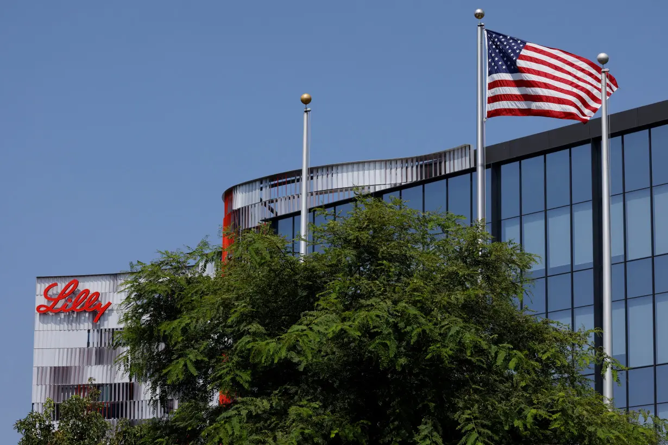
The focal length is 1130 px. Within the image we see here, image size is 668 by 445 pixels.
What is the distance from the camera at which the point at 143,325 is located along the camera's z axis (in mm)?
27094

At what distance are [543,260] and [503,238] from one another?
245 cm

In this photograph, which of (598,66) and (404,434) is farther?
(598,66)

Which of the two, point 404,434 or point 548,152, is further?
point 548,152

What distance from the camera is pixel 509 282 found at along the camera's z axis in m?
26.3

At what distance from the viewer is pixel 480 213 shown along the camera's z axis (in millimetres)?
28469

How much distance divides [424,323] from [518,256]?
448 cm

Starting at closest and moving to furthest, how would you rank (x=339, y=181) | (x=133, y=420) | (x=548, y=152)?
(x=548, y=152), (x=339, y=181), (x=133, y=420)

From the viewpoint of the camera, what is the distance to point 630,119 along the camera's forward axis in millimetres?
43562

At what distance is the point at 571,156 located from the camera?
46156mm

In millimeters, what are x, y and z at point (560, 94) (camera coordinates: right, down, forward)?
(6033, -3426, 30188)

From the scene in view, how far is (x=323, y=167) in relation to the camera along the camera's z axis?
181 feet

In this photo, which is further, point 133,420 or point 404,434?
point 133,420

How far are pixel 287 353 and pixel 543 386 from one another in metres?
5.67

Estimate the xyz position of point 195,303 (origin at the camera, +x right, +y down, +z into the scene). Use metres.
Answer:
(-3.25, 1.89, 26.52)

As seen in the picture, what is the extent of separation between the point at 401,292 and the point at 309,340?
236 centimetres

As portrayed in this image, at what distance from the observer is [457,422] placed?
77.9ft

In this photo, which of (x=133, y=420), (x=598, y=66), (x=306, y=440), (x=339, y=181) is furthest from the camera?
(x=133, y=420)

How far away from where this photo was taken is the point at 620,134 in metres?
44.0

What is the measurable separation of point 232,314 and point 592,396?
830 centimetres

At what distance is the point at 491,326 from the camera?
2542 centimetres

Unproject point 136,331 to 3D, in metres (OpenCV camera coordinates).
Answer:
(-4.67, 2.59, 26.77)

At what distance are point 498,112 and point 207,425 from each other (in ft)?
38.6
